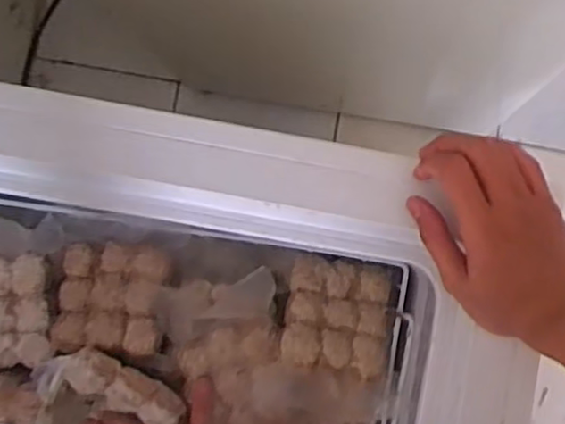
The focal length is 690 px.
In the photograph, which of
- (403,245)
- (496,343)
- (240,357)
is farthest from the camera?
(240,357)

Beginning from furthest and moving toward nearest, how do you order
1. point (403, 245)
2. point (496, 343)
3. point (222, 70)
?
point (222, 70), point (403, 245), point (496, 343)

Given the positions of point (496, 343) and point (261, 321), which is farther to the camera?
point (261, 321)

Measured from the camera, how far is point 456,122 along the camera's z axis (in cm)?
117.8

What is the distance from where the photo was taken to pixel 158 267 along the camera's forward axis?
2.479 ft

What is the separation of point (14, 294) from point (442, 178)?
1.590 ft

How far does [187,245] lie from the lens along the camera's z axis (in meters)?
0.741

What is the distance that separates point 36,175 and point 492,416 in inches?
14.88

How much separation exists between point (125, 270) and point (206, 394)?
0.513ft

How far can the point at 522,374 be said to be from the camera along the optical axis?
18.72 inches

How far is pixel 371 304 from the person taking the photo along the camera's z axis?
726 mm

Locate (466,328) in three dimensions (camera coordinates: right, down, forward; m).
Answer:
(0.133, 0.085, 0.488)

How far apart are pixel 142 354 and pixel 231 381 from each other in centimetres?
9.7

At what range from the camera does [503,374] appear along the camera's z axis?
476 millimetres

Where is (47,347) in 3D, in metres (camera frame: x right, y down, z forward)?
(-0.236, 0.139, 0.744)

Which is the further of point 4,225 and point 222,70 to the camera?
point 222,70

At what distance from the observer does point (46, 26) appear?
135.5 cm

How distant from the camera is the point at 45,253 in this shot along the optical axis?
2.452 feet

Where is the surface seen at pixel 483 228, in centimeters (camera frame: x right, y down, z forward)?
(12.8, 1.1, 43.2)

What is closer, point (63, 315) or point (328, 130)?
point (63, 315)

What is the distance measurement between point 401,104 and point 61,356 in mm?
702

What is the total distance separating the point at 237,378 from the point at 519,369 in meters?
0.328

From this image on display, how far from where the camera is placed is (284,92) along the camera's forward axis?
51.16 inches
